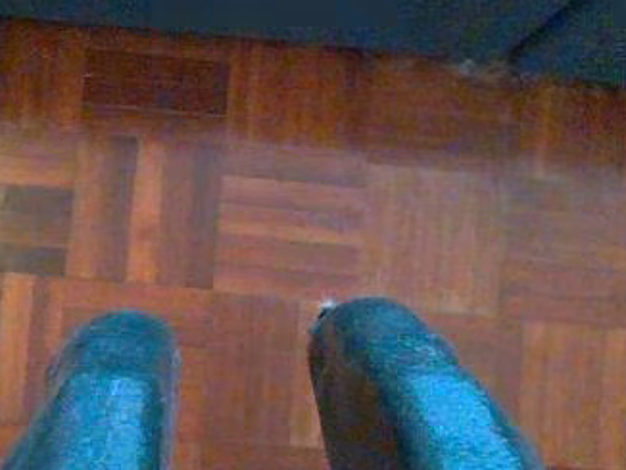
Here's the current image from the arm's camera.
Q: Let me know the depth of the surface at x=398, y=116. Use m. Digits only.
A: 0.755
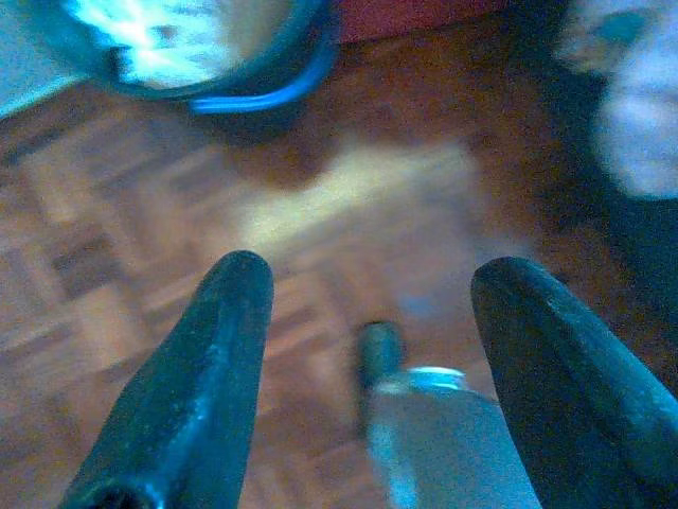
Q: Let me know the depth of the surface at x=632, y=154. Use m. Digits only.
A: 0.412
